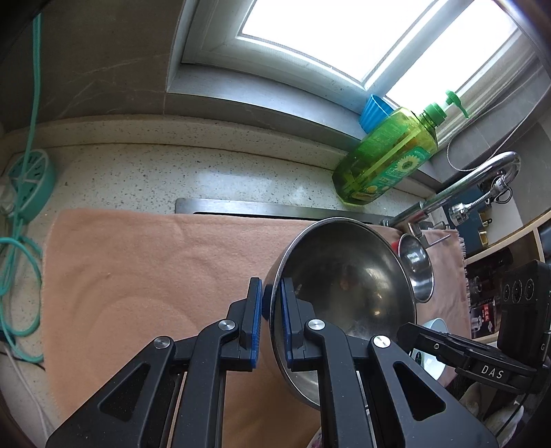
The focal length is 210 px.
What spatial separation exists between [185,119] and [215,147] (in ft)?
0.21

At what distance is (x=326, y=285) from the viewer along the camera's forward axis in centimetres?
16.7

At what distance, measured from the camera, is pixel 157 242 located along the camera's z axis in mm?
174

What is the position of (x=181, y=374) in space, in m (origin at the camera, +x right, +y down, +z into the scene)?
(-0.035, 0.056, 0.061)

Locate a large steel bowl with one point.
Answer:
(344, 286)

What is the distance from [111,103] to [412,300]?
389mm

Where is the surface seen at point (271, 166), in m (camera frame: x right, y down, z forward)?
(-0.001, -0.095, 0.315)

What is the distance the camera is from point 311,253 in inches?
6.40

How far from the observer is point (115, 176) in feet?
0.68

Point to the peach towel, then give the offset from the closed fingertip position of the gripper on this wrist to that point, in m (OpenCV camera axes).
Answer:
(138, 276), offset (-0.115, 0.007, 0.023)

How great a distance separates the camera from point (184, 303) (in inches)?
6.39

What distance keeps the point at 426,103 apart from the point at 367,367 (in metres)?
0.69

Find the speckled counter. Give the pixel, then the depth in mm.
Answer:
[138,172], 222 mm

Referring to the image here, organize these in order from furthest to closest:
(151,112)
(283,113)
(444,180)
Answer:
(444,180) → (283,113) → (151,112)

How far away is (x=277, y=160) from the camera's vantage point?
0.33 m

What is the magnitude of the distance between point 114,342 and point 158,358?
12.4 cm

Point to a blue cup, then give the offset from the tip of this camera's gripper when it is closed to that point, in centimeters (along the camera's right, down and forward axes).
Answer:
(374, 112), offset (18.6, -24.5, 18.1)

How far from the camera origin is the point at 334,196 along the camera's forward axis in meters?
0.35

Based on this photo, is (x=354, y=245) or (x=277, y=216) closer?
(x=354, y=245)

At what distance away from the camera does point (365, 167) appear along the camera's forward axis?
11.55 inches

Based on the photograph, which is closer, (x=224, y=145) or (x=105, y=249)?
(x=105, y=249)
